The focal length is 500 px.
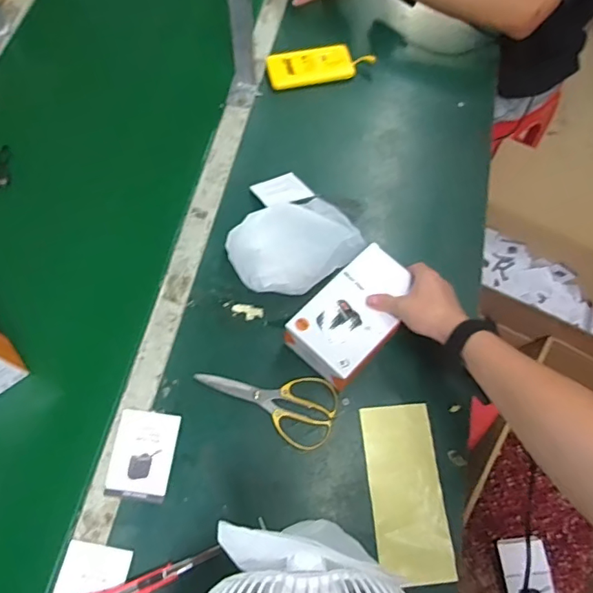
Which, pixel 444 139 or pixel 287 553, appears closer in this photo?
pixel 287 553

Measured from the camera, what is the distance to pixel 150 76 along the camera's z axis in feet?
3.24

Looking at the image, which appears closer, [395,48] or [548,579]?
[395,48]

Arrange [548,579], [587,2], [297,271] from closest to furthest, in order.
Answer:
[297,271] → [587,2] → [548,579]

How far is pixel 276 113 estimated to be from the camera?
2.743 ft

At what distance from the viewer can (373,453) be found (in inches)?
24.22

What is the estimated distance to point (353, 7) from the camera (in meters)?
0.92

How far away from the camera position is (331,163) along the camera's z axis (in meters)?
0.81

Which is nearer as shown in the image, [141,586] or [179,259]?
[141,586]

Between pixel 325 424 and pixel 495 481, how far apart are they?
82.4cm

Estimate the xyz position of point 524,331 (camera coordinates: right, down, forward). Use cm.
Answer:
(53.8, 8.2, 117.8)

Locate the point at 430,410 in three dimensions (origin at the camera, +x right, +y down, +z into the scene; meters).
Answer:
(0.173, 0.147, 0.643)

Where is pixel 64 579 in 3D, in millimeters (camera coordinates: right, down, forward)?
(-255, 310, 547)

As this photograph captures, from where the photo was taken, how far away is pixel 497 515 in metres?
1.22

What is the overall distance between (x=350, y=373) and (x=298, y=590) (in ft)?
0.82

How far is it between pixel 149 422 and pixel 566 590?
1.18m

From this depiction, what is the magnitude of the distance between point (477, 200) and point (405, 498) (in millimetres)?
457

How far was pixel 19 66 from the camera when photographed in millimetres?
933

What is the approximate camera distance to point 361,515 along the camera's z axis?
58.5cm

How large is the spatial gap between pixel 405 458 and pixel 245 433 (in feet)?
0.65

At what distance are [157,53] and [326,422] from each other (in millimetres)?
806

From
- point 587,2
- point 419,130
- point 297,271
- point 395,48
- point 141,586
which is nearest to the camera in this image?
point 141,586

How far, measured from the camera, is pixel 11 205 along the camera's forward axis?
2.407 ft
